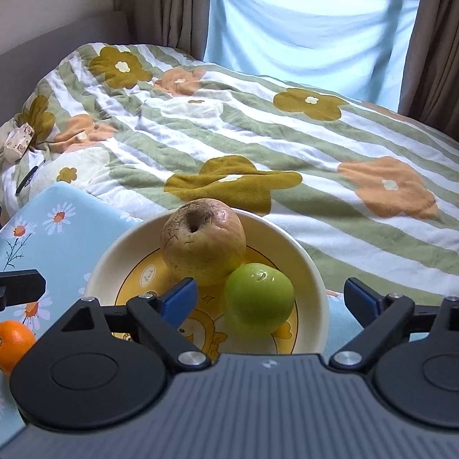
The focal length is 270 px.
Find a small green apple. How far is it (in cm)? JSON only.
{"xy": [260, 298], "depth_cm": 17.5}
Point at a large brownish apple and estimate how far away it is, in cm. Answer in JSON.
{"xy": [203, 241], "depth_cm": 18.7}
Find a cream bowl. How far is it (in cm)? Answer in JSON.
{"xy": [311, 270], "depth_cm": 21.3}
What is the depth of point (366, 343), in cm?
6.3
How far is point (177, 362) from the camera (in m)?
0.056
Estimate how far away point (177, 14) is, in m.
1.051
